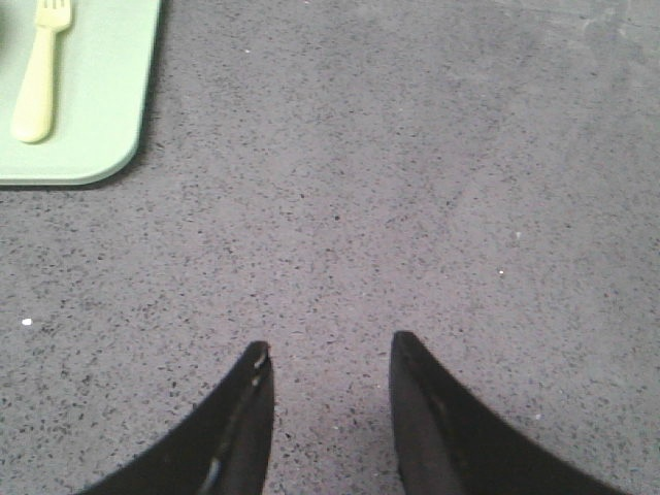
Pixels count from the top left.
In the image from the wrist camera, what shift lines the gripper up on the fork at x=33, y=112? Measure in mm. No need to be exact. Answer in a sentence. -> To aim the arm at the fork at x=33, y=112, jog it 196 mm left and 29 mm up.
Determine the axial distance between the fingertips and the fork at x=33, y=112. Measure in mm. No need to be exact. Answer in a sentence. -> The fork at x=33, y=112 lies ahead of the gripper tips, along the gripper axis, by 242 mm.
